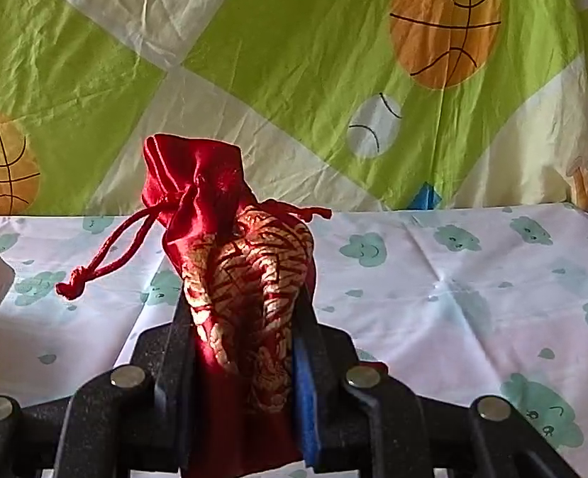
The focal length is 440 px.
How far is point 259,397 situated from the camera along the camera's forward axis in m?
0.09

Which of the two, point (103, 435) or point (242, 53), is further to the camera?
point (242, 53)

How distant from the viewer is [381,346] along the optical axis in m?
0.28

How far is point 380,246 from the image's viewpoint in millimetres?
411

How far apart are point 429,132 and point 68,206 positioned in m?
0.43

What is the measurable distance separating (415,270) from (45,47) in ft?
1.40

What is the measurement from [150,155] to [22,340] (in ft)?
0.73

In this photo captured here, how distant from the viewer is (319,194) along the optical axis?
487mm

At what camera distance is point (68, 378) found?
0.798 ft

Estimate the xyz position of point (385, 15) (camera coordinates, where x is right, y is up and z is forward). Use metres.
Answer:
(0.101, 0.227, 0.403)

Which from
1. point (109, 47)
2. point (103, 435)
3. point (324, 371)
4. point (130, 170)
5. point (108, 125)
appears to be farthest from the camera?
point (130, 170)

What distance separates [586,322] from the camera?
0.896 ft

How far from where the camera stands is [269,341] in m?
0.10

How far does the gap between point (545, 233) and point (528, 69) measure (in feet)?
0.59

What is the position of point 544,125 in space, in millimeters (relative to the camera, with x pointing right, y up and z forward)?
(293, 118, 431)

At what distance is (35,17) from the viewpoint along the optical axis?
1.161ft

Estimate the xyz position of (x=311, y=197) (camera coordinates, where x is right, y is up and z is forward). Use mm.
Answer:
(19, 46, 488)

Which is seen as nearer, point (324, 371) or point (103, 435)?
point (103, 435)

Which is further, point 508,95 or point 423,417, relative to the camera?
point 508,95

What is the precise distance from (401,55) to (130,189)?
0.34 m

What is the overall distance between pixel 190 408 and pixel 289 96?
405 millimetres

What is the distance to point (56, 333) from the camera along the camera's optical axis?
283 mm

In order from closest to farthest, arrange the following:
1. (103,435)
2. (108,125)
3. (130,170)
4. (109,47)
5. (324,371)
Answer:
(103,435)
(324,371)
(109,47)
(108,125)
(130,170)
